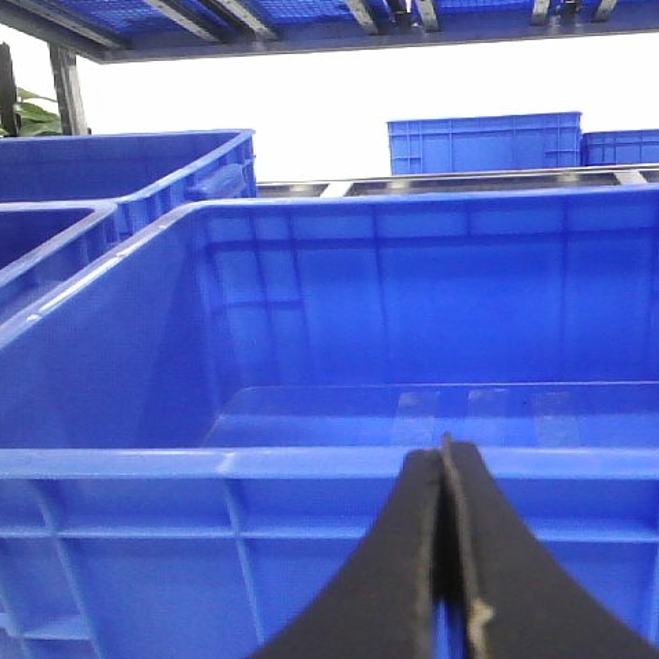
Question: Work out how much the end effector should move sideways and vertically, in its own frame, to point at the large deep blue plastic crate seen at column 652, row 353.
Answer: 168 mm right, then 146 mm down

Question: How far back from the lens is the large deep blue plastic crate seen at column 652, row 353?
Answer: 531 mm

